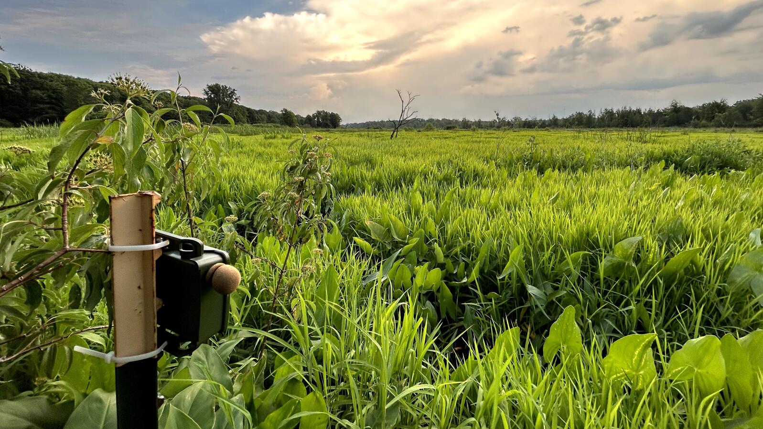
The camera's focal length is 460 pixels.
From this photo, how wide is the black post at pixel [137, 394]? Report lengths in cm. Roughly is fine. 4 centimeters
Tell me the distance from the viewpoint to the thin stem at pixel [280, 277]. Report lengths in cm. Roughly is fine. 96 centimeters
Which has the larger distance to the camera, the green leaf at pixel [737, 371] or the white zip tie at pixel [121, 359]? The green leaf
